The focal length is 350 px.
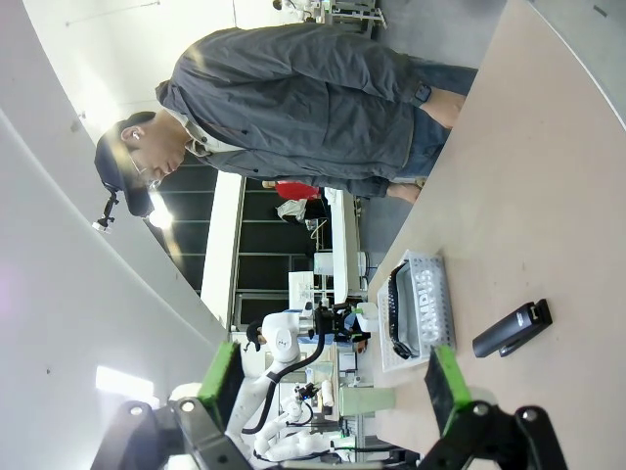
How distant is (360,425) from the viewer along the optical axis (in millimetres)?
2288

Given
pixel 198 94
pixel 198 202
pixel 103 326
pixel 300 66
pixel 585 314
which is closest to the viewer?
pixel 585 314

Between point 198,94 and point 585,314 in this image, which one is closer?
point 585,314

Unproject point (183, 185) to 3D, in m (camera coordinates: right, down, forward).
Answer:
(-2.086, -0.917, 5.374)

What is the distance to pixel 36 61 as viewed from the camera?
1383mm

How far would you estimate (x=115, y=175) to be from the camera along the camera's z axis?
2.482 feet

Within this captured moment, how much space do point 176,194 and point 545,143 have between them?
18.404 feet

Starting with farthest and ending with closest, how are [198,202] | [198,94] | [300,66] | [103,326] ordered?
1. [198,202]
2. [103,326]
3. [198,94]
4. [300,66]

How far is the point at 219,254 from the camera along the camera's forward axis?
17.292 ft

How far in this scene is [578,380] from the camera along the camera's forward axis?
0.895ft

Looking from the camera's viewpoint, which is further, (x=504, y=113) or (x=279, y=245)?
(x=279, y=245)

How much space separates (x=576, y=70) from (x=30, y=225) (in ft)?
7.270

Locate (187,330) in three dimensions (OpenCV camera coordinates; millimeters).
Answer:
(-1475, 1031, 3879)

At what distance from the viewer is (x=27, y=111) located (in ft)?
4.579

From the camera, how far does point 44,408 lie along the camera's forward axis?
1.412m

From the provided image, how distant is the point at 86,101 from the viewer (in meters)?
3.120

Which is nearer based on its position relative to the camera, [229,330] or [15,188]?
[15,188]

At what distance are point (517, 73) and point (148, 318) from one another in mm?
3245

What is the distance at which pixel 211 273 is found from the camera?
204.87 inches

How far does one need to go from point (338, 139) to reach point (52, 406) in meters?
2.096

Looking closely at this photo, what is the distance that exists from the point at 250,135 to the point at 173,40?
345.1 cm

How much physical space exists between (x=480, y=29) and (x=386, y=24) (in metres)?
2.217

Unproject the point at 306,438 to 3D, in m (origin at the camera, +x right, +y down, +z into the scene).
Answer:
(-0.045, 1.383, 2.237)
